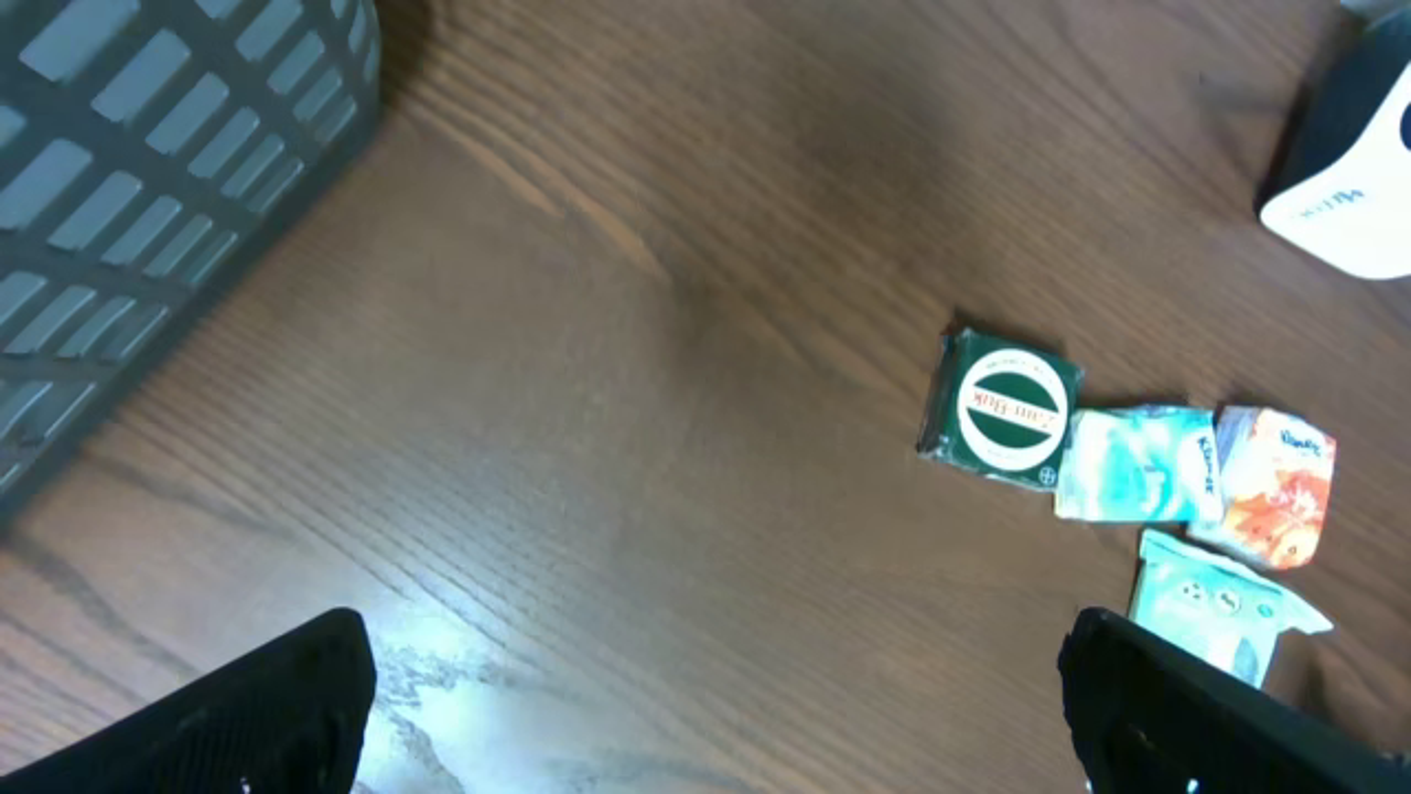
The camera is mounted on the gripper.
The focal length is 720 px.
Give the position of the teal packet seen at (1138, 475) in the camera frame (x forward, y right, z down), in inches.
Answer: [13.1, 7.9, 1.4]
